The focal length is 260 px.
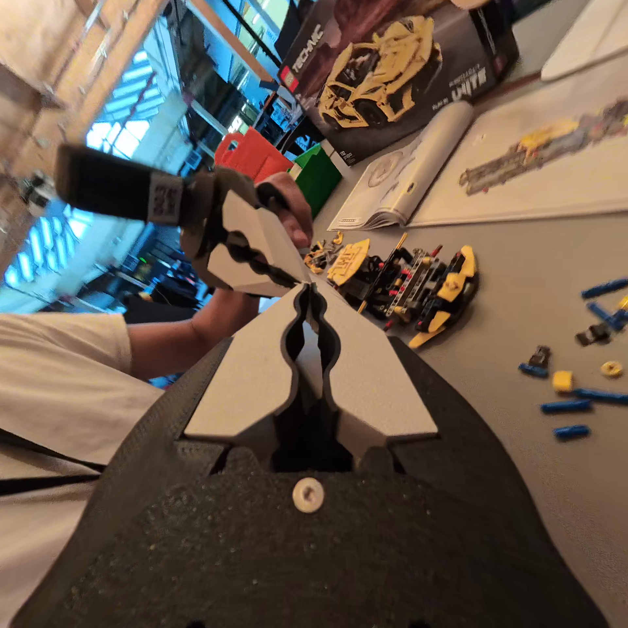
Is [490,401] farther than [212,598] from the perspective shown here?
Yes

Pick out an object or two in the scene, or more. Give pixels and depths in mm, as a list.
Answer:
- grey table (549,472): 158 mm
- open instruction booklet (509,163): 298 mm

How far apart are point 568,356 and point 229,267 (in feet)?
0.794

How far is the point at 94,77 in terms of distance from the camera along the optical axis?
386.4 cm

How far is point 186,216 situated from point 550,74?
0.453m

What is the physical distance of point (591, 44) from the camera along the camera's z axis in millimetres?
292

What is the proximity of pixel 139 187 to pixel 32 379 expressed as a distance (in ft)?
0.802

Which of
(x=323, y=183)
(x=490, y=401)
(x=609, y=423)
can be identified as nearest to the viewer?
(x=609, y=423)

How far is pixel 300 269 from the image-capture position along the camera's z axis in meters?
0.159

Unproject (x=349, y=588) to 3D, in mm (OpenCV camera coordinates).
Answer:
(5, 41, 39)

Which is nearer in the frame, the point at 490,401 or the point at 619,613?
the point at 619,613

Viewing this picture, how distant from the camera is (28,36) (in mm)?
3073

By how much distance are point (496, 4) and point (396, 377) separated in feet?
1.825

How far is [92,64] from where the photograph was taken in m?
3.783

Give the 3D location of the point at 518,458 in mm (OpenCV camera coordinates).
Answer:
(133, 94, 172)

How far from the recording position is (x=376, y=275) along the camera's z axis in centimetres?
33.3

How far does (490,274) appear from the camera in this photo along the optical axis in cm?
25.1

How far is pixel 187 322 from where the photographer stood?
43.5cm
